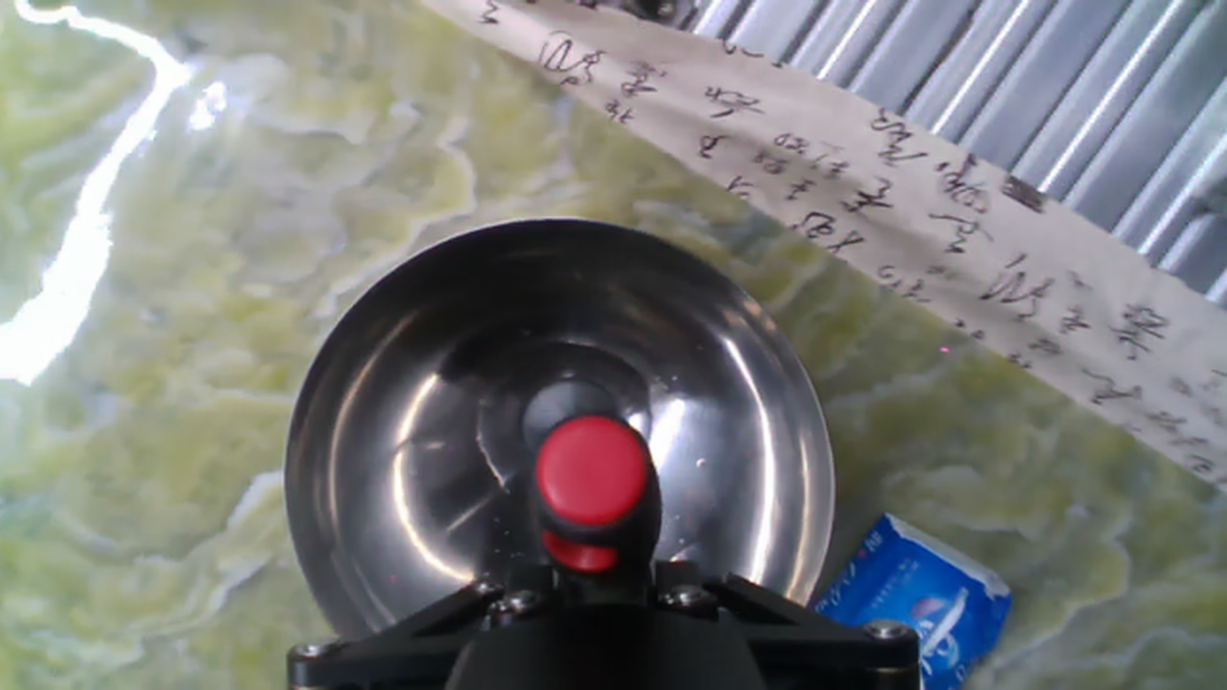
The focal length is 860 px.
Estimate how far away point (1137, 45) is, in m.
0.547
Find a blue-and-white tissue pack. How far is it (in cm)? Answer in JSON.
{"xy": [909, 581], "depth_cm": 55.0}
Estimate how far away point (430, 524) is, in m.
0.469
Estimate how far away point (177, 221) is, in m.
0.542
